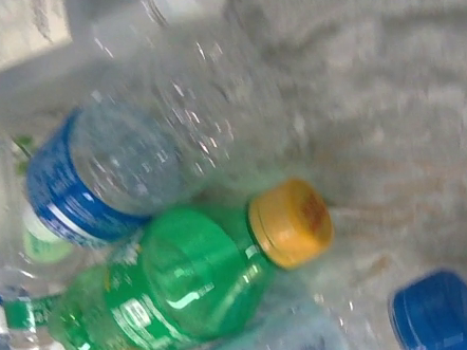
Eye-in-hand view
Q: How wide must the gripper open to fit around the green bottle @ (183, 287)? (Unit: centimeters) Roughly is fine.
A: About 5 cm.
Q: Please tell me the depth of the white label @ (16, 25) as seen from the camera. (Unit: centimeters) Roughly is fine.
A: About 19 cm.
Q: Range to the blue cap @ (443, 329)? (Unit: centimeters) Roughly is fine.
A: About 12 cm.
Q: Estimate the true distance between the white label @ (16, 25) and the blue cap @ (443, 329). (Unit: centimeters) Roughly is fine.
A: About 22 cm.
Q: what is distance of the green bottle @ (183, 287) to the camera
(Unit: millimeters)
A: About 157 mm.
